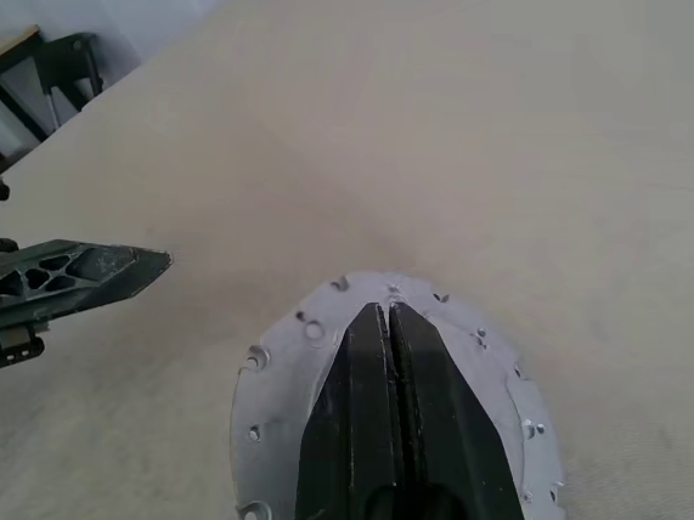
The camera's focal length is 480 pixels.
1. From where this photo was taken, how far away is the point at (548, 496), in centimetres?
I'd estimate 11.2 cm.
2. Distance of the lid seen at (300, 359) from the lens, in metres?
Its depth is about 0.103 m.
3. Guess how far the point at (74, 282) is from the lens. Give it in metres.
Close to 0.173 m.
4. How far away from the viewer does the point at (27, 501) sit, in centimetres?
That's 21.6 cm.
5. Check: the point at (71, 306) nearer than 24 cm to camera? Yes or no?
yes
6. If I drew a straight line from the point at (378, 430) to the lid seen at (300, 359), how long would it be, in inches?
Approximately 1.5 in.
